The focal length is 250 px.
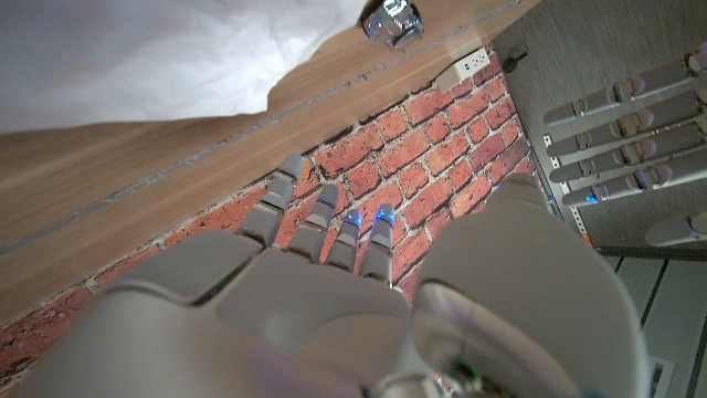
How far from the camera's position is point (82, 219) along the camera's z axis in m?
0.186

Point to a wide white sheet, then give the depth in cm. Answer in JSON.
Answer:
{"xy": [145, 55], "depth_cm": 8.9}

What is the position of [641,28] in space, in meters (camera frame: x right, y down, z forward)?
(1.316, -0.770, 1.139)

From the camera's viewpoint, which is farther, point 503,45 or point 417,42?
point 503,45

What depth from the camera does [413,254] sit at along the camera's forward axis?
2.005ft

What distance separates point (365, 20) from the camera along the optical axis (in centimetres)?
16.3

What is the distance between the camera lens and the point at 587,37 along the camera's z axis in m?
1.278

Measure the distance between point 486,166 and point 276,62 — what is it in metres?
0.761

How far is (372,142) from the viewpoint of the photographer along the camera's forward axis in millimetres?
590

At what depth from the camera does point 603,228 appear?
170.1 cm

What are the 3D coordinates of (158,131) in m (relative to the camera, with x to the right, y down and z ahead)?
(-0.116, -0.041, 0.142)

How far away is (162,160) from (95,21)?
0.129 m

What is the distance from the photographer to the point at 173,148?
171 mm

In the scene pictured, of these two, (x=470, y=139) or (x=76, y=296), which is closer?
(x=76, y=296)

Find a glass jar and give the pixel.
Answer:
(394,17)

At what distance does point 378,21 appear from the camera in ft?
0.521

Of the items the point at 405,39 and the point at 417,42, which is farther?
the point at 417,42

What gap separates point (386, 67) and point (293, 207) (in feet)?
0.986

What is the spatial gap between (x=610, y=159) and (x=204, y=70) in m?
0.304
